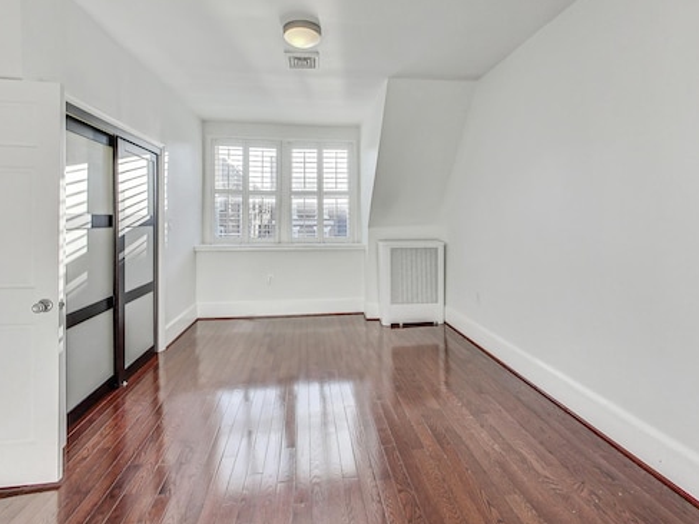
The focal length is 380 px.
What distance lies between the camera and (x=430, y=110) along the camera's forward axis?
3.70 metres

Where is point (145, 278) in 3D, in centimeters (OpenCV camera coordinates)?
(-180, 14, 340)

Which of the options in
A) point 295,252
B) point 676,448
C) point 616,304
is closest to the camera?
point 676,448

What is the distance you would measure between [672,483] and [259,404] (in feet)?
7.43

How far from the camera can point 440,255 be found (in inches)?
181

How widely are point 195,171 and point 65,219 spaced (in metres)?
2.84

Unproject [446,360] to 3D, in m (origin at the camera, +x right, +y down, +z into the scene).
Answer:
(0.87, 0.88, 3.47)

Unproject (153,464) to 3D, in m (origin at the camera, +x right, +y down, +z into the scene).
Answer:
(-0.99, 1.02, 1.98)

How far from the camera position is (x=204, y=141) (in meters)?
4.96

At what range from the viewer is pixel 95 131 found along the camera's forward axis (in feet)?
8.29

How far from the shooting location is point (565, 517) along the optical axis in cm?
161

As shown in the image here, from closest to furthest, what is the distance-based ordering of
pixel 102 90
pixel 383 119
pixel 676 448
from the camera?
1. pixel 676 448
2. pixel 102 90
3. pixel 383 119

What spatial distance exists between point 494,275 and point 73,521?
3203mm

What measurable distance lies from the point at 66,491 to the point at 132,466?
27cm

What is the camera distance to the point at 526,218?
291 centimetres

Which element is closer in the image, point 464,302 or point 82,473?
point 82,473

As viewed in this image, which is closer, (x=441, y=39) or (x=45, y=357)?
(x=45, y=357)

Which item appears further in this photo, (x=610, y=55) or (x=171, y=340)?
(x=171, y=340)

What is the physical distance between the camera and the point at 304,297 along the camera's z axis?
16.7 feet

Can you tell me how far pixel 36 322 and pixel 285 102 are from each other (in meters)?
3.16

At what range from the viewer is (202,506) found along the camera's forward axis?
1690 millimetres

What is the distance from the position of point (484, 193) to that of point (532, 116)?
35.9 inches

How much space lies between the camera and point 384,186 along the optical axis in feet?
14.0
